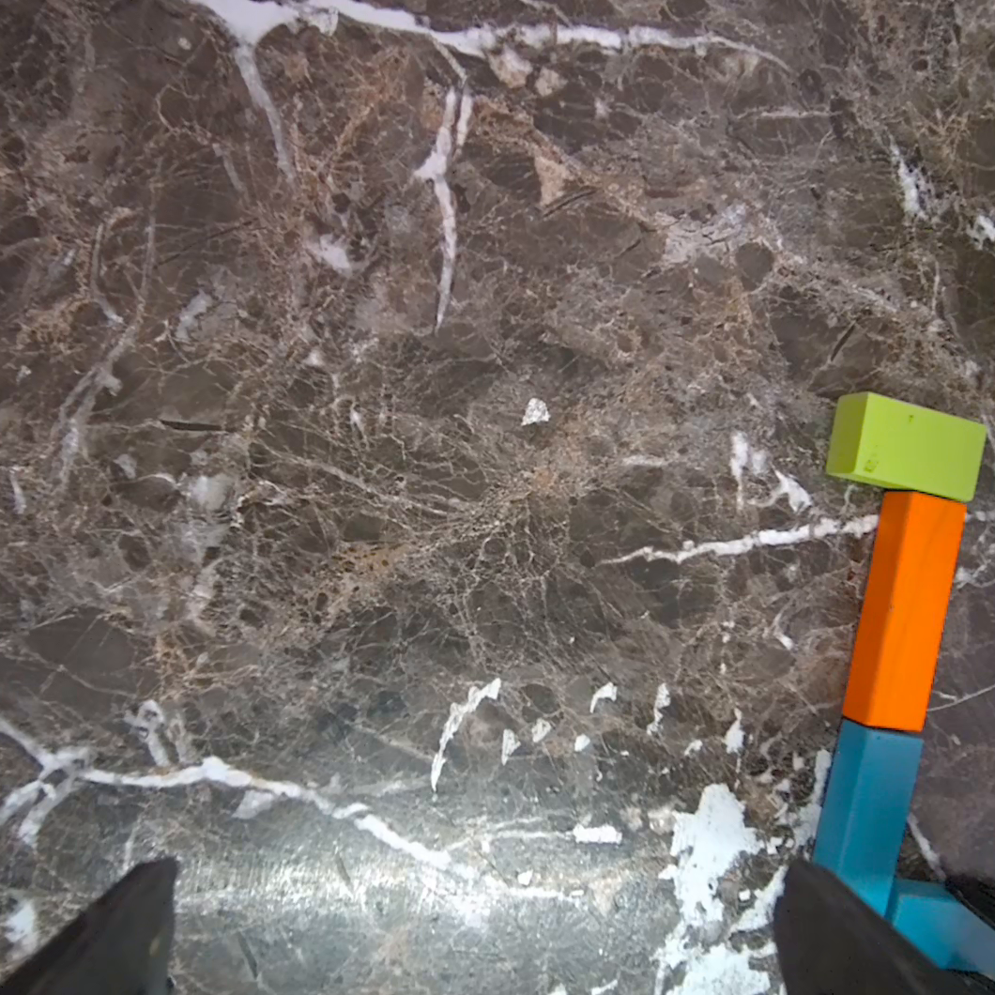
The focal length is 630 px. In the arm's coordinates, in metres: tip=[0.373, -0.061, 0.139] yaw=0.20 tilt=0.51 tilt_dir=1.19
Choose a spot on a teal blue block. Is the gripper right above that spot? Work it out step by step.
Teal blue block: pixel (876, 757)
Going straight down, the gripper lands at: (371, 683)
Gap right in the picture ≈ 0.200 m
Gap up in the picture ≈ -0.039 m
Picture right, in the arm's axes = (cos(yaw), sin(yaw)) = (cos(0.20), sin(0.20)) = (0.980, 0.199)
Picture up, in the arm's axes = (-sin(yaw), cos(yaw)) = (-0.199, 0.980)
Move = gap right * picture right + gap up * picture up = 0.200 * (0.980, 0.199) + (-0.039) * (-0.199, 0.980) = (0.204, 0.002) m
Target = tip + move = (0.373, -0.061) + (0.204, 0.002) = (0.577, -0.059) m
Length of the move = sqrt(0.204^2 + 0.002^2) = 0.204 m
Lined up (within 0.02 m)? 0.204 >= 0.02, so no
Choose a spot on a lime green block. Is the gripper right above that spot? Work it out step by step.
Lime green block: pixel (901, 444)
Going straight down, the gripper lands at: (371, 683)
Gap right in the picture ≈ 0.204 m
Gap up in the picture ≈ 0.079 m
Picture right, in the arm's axes = (cos(yaw), sin(yaw)) = (cos(0.20), sin(0.20)) = (0.980, 0.199)
Picture up, in the arm's axes = (-sin(yaw), cos(yaw)) = (-0.199, 0.980)
Move = gap right * picture right + gap up * picture up = 0.204 * (0.980, 0.199) + 0.079 * (-0.199, 0.980) = (0.184, 0.118) m
Target = tip + move = (0.373, -0.061) + (0.184, 0.118) = (0.557, 0.057) m
Length of the move = sqrt(0.184^2 + 0.118^2) = 0.219 m
Lined up (within 0.02 m)? 0.219 >= 0.02, so no
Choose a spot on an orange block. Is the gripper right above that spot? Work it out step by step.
Orange block: pixel (920, 523)
Going straight down, the gripper lands at: (371, 683)
Gap right in the picture ≈ 0.215 m
Gap up in the picture ≈ 0.050 m
Picture right, in the arm's axes = (cos(yaw), sin(yaw)) = (cos(0.20), sin(0.20)) = (0.980, 0.199)
Picture up, in the arm's axes = (-sin(yaw), cos(yaw)) = (-0.199, 0.980)
Move = gap right * picture right + gap up * picture up = 0.215 * (0.980, 0.199) + 0.050 * (-0.199, 0.980) = (0.201, 0.092) m
Target = tip + move = (0.373, -0.061) + (0.201, 0.092) = (0.574, 0.031) m
Length of the move = sqrt(0.201^2 + 0.092^2) = 0.221 m
Lined up (within 0.02 m)? 0.221 >= 0.02, so no
